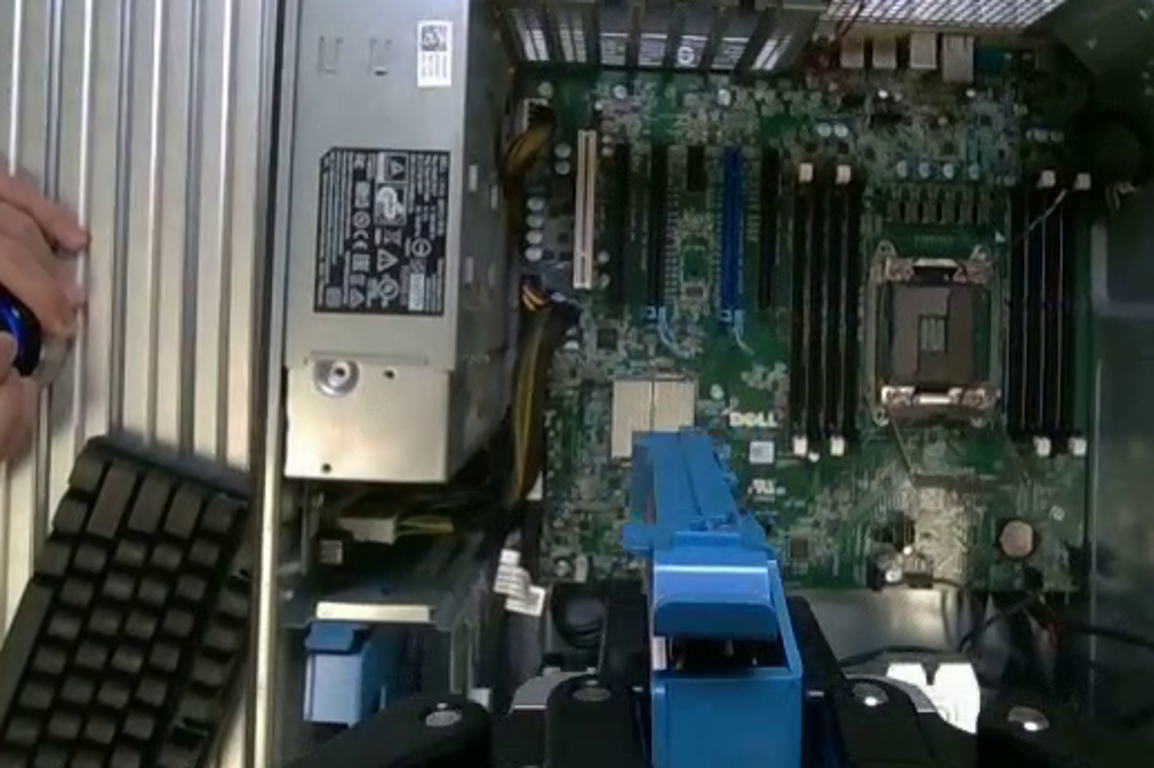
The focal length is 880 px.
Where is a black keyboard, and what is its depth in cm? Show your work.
Pixel: (108, 635)
Endpoints: (16, 611), (231, 693)
Size in pixels = sqrt((231 - 16)^2 + (693 - 611)^2) = 230 px
True size: about 12.1 cm
Distance from the camera = focal length * true size / size in pixels = 880 * 12.1 / 230 = 46.3 cm
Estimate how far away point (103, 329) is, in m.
0.498
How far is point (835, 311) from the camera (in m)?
0.491
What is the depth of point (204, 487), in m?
0.473
